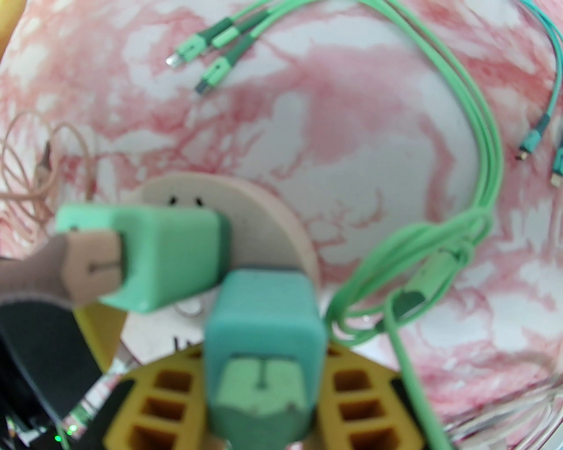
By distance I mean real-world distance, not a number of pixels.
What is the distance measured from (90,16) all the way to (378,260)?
10.14 inches

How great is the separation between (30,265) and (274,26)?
5.52 inches

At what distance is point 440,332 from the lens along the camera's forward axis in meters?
0.111

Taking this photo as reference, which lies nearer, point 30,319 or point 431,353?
point 30,319

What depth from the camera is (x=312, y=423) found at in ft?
0.167

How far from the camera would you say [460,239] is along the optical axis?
0.102 metres

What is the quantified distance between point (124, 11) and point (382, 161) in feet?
0.630

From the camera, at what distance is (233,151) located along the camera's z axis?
132 mm

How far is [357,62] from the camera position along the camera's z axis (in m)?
0.114

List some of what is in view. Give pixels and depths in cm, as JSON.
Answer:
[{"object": "teal cube plug", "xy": [263, 308], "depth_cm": 6.3}]

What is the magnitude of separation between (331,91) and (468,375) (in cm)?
16.3

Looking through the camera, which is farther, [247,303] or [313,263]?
[313,263]

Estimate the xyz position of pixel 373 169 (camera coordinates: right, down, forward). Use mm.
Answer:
(46, -18, 116)

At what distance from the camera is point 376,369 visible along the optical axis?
6.5 cm

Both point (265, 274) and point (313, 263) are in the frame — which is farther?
point (313, 263)

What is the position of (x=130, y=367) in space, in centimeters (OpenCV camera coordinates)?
(-8.1, 9.4, 14.6)

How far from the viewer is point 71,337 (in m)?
0.077

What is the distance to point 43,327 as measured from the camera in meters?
0.067
